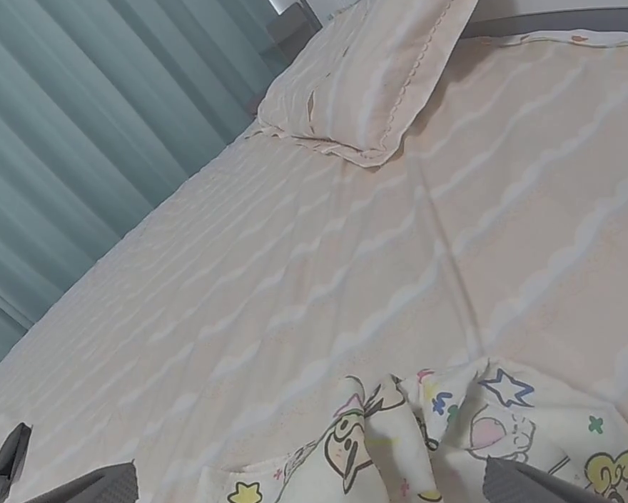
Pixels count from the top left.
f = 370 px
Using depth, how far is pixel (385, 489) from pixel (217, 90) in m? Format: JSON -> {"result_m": 1.594}
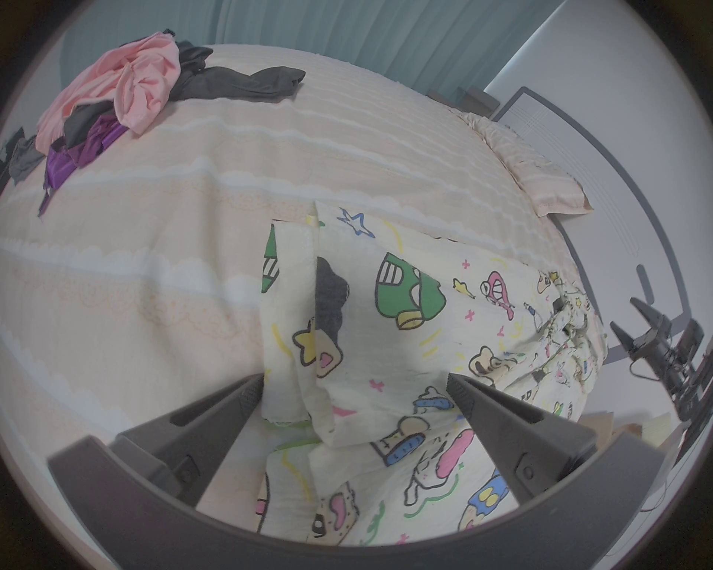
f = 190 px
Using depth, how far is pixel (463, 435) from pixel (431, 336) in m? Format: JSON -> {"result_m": 0.059}
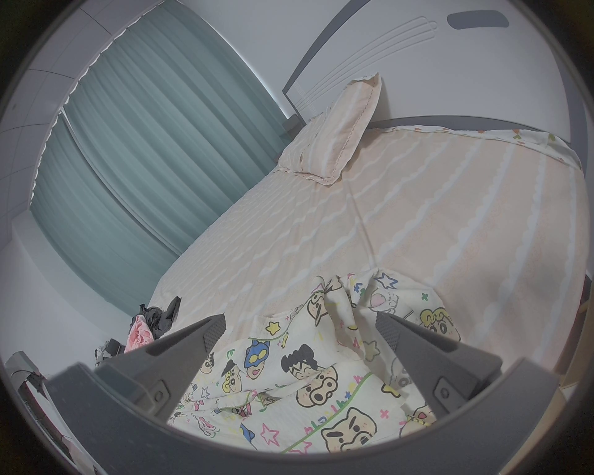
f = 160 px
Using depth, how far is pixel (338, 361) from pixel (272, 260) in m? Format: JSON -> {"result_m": 0.254}
